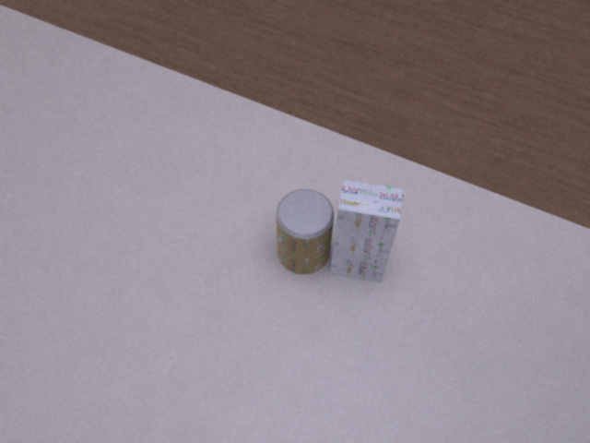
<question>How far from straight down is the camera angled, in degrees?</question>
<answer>31 deg</answer>
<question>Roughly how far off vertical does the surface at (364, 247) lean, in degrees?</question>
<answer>0 deg</answer>
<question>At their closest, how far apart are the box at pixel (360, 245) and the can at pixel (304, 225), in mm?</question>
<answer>5 mm</answer>
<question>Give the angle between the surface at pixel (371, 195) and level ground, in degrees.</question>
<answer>0 deg</answer>
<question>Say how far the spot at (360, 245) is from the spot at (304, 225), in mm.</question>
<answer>74 mm</answer>
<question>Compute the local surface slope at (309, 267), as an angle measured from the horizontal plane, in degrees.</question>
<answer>90 deg</answer>
